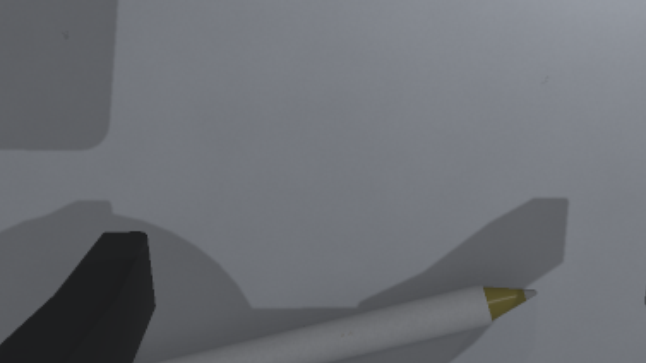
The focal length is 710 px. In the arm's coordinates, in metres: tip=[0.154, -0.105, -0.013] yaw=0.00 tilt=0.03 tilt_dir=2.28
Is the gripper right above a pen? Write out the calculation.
Pen: at (316, 345)
Spot straight below the gripper: (393, 196)
Gap right in the picture ~ -0.019 m
Gap up in the picture ~ -0.035 m
Picture right, in the arm's axes = (cos(yaw), sin(yaw)) = (cos(0.00), sin(0.00)) = (1.000, 0.000)
Picture up, in the arm's axes = (-sin(yaw), cos(yaw)) = (0.000, 1.000)
Move = gap right * picture right + gap up * picture up = -0.019 * (1.000, 0.000) + (-0.035) * (0.000, 1.000) = (-0.019, -0.035) m
Goal = tip + move = (0.154, -0.105) + (-0.019, -0.035) = (0.135, -0.140) m
Length of the move = sqrt((-0.019)**2 + (-0.035)**2) = 0.040 m
Lined up (within 0.02 m)? 0.040 >= 0.02, so no
